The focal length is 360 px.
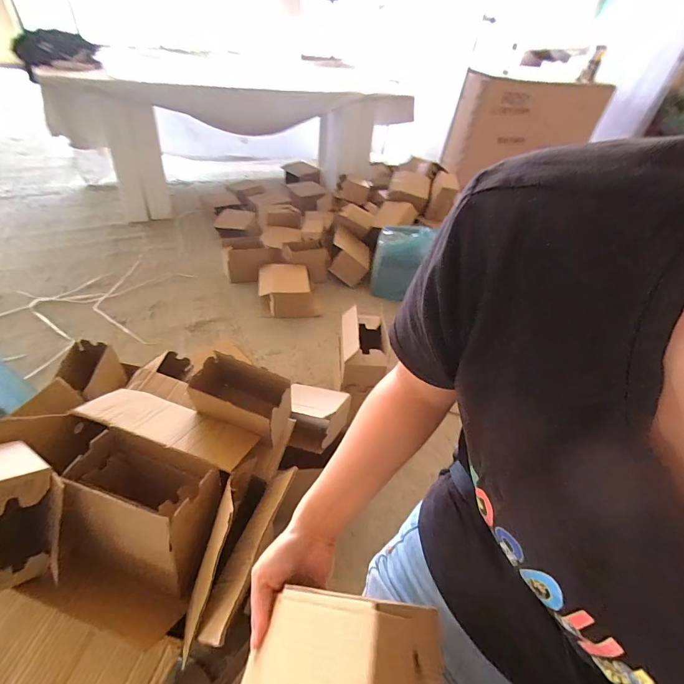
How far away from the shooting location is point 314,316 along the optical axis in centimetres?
164.0

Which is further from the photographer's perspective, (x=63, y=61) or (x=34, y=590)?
(x=63, y=61)

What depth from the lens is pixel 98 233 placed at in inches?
70.93

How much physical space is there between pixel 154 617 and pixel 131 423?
0.318 meters

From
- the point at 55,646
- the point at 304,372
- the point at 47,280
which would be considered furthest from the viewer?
the point at 47,280

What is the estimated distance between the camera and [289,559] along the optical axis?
36.4 centimetres

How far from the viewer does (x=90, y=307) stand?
4.953 feet

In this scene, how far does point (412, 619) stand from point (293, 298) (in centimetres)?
140.8

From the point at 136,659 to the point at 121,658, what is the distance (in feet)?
0.063

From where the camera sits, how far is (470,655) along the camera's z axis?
33.6 centimetres

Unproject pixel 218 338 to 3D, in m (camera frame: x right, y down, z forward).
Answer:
(-0.494, -0.014, 1.453)

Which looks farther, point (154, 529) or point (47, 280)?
point (47, 280)

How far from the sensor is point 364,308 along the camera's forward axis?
1.749 meters

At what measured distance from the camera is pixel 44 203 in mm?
2062

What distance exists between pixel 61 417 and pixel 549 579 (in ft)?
2.527

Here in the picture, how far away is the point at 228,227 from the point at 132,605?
68.95 inches

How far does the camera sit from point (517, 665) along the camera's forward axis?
32.2cm

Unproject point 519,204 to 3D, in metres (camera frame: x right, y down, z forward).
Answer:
(0.086, -0.066, 0.175)

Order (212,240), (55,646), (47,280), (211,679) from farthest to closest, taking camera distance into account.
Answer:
(212,240) → (47,280) → (211,679) → (55,646)

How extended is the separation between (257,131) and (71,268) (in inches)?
50.63

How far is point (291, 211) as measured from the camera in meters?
1.972

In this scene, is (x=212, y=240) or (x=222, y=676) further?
(x=212, y=240)

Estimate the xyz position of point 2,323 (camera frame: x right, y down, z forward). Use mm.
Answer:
(-1286, -72, 1370)
